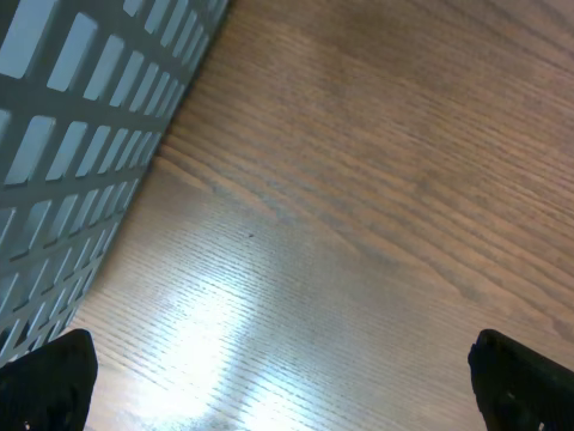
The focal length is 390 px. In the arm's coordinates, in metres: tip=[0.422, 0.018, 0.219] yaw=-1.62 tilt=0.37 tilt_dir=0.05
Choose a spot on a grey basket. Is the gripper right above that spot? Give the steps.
Grey basket: at (41, 83)
Where the gripper would land: (288, 233)
Offset right in the image ≈ -0.079 m
Offset up in the image ≈ 0.073 m
Image right, in the arm's axes = (cos(yaw), sin(yaw)) = (cos(-1.62), sin(-1.62)) = (-0.049, -0.999)
Image up, in the arm's axes = (-sin(yaw), cos(yaw)) = (0.999, -0.049)
Move = offset right · image right + offset up · image up = -0.079 · (-0.049, -0.999) + 0.073 · (0.999, -0.049) = (0.077, 0.075) m
Target = tip + move = (0.422, 0.018) + (0.077, 0.075) = (0.499, 0.093) m
Length of the move = √(0.077² + 0.075²) = 0.107 m
Lined up (within 0.02 m)? 0.107 ≥ 0.02, so no
